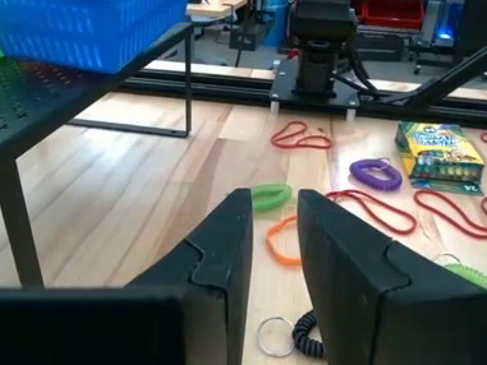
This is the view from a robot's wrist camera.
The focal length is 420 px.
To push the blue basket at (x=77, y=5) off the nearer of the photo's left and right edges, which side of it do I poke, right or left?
right

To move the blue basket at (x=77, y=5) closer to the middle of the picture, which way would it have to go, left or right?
right

